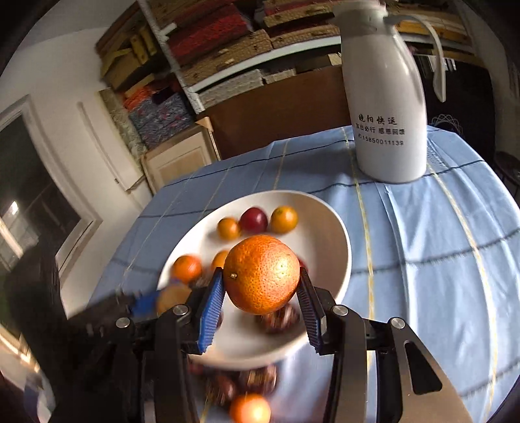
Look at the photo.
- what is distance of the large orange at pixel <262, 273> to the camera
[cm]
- ~9.7 centimetres
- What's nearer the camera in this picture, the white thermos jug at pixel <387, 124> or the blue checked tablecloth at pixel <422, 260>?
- the blue checked tablecloth
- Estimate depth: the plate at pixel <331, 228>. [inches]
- ~8.9 inches
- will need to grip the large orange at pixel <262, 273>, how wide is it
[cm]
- ~4.1 centimetres
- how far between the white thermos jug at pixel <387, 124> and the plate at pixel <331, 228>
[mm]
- ~171 millimetres
